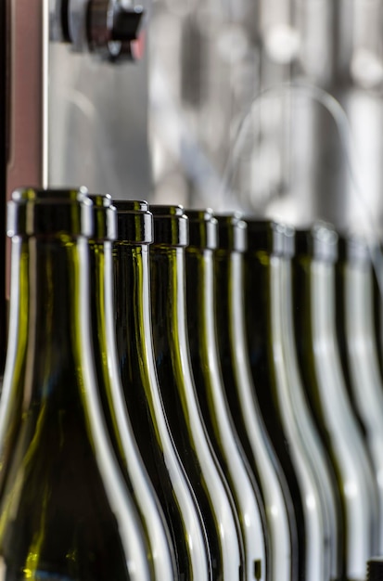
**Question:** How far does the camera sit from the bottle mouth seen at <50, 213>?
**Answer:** 59.7 cm.

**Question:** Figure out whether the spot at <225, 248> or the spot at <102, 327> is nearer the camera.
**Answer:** The spot at <102, 327>.

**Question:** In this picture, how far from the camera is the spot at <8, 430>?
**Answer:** 63.9 cm.

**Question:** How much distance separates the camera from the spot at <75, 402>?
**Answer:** 62.7 cm.

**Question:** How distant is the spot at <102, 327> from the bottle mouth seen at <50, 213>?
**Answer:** 5.8 cm.

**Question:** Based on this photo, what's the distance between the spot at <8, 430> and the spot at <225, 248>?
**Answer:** 21.3 cm.

